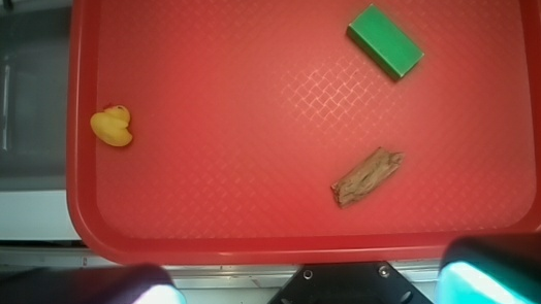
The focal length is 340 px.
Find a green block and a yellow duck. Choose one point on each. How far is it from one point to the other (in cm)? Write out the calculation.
Green block: at (384, 41), depth ≈ 26.2 cm
Yellow duck: at (112, 126), depth ≈ 25.7 cm
Gap across the image ≈ 22.0 cm
Depth gap = 26.2 - 25.7 = 0.5 cm
Straight-line distance = sqrt(gap across the image^2 + depth gap^2) = sqrt(22.0^2 + 0.5^2) = 22.0 cm
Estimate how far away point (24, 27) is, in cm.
28.5
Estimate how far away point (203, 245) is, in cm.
26.2
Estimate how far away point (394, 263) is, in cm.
26.6
